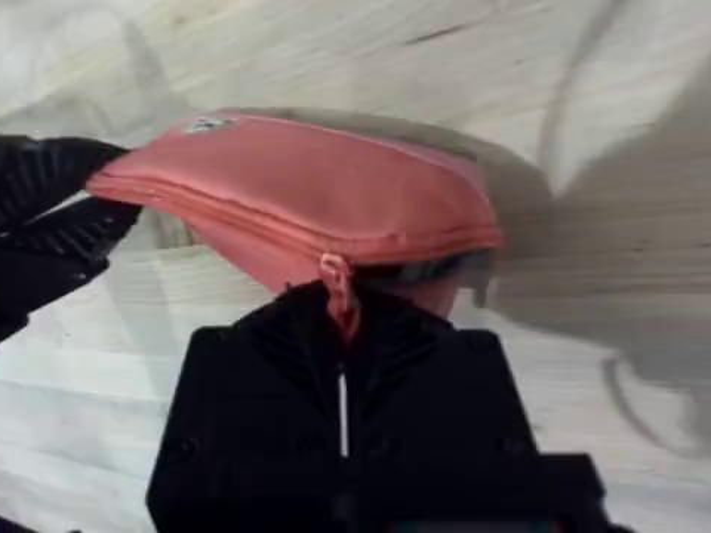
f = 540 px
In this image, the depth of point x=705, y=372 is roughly 0.25 m.
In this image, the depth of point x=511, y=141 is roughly 0.26 m.
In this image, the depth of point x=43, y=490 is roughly 0.67 m.
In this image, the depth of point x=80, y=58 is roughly 0.40 m.
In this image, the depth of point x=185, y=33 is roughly 0.34 m.
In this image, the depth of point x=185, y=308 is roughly 0.43 m.
